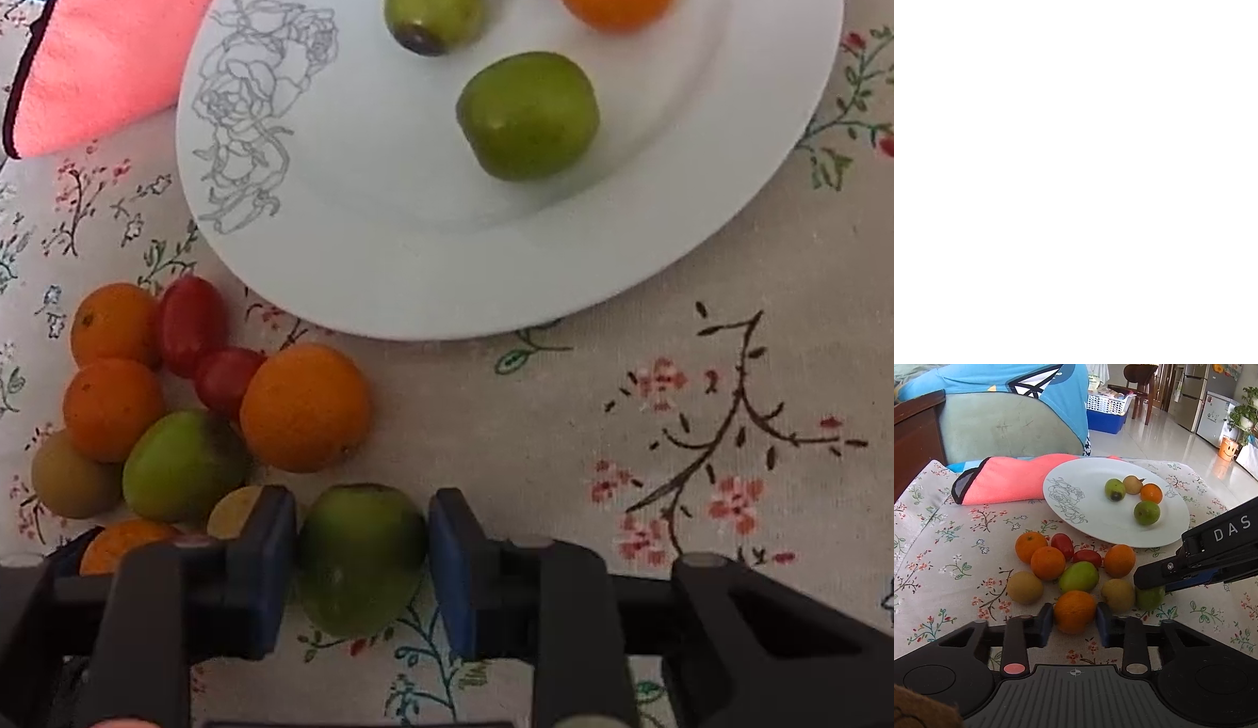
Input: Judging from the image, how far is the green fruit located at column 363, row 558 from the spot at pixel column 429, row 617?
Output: 0.039 m
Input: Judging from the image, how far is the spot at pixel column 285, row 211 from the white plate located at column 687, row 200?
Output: 0.109 m
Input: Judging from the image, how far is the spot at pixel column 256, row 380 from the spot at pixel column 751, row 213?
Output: 0.120 m
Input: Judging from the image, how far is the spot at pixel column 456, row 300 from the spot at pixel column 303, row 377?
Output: 0.039 m
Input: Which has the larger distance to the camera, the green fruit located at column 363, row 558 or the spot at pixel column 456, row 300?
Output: The spot at pixel column 456, row 300
